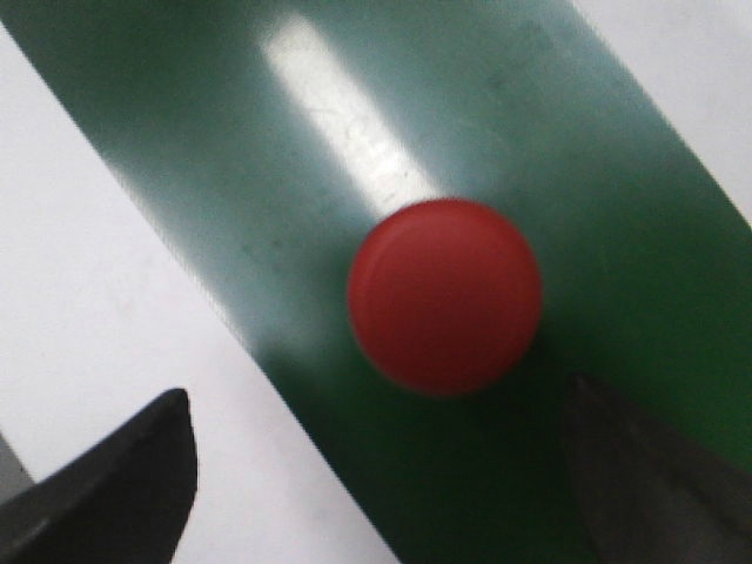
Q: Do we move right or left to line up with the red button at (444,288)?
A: From the hand's current position, the red button at (444,288) is to the right.
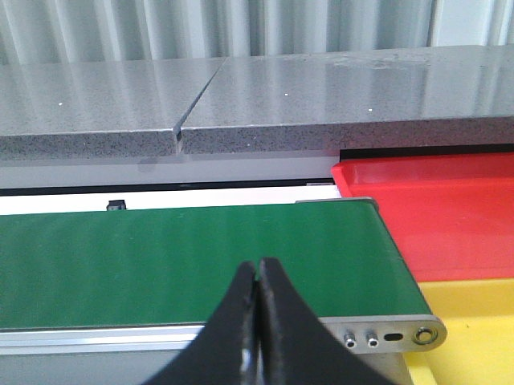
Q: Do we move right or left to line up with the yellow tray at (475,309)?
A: From the hand's current position, the yellow tray at (475,309) is to the right.
